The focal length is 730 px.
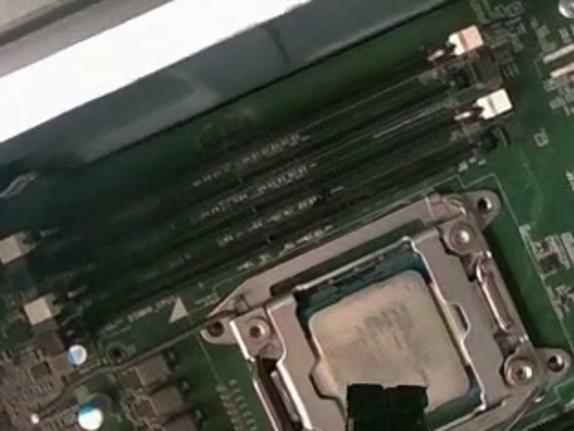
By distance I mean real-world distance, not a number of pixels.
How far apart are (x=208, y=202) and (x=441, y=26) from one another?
0.303ft

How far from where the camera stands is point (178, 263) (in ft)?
0.773

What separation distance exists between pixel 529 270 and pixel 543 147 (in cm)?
4.0

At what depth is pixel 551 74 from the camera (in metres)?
0.225

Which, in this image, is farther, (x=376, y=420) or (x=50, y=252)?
(x=50, y=252)

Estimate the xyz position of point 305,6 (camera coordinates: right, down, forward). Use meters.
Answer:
(0.002, -0.025, 0.084)

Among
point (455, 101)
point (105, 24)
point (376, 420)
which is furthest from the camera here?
point (455, 101)

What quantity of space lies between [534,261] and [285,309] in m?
0.081

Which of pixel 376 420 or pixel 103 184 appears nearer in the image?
pixel 376 420

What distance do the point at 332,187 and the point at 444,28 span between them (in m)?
0.062

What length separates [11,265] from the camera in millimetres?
223

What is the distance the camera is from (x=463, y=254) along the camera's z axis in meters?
0.227

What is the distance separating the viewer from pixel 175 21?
82 mm

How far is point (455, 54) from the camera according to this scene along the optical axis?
213mm

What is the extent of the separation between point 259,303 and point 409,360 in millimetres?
50

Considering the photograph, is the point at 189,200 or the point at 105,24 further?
the point at 189,200

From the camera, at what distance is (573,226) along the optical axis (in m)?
0.230

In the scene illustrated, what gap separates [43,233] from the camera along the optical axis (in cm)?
23.5

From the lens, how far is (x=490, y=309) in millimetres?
227

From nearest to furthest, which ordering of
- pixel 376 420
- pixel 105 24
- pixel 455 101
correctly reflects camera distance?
1. pixel 105 24
2. pixel 376 420
3. pixel 455 101

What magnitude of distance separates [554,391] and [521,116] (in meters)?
0.089

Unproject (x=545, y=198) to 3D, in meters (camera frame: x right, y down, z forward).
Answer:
(0.083, -0.005, 0.229)

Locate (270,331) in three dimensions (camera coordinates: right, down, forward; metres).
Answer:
(-0.005, 0.035, 0.232)
